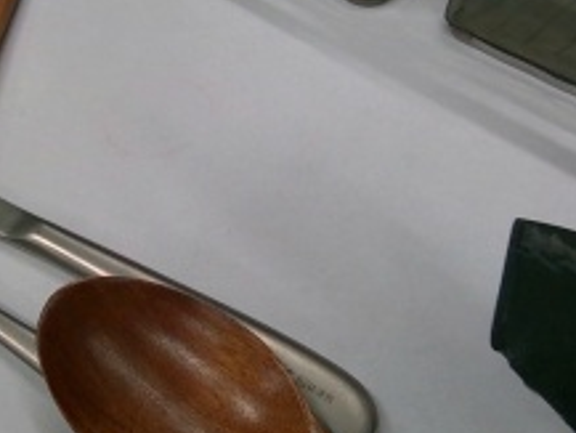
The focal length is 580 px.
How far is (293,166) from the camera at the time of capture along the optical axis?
18.4 cm

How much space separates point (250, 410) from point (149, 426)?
22 mm

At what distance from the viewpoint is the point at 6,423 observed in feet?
0.440

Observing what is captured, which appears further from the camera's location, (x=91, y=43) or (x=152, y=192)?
(x=91, y=43)

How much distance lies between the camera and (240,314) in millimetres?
152

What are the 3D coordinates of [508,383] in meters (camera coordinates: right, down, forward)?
(0.049, 0.038, 0.146)

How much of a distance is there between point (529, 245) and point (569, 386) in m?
0.019

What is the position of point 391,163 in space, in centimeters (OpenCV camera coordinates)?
(3.1, -1.6, 18.5)

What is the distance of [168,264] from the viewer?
16.3 centimetres

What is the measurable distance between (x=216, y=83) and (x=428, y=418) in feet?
0.423

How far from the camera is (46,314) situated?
125 millimetres

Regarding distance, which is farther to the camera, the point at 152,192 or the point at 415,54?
the point at 415,54

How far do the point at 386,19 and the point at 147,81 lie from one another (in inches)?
3.69

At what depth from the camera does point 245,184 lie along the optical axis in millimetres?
180

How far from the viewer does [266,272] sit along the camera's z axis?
6.38 inches

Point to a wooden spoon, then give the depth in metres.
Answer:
[173, 394], 0.124 metres

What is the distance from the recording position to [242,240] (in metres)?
0.168

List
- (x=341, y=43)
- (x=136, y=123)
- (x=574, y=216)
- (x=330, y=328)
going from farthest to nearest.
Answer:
(x=341, y=43) > (x=136, y=123) > (x=574, y=216) > (x=330, y=328)
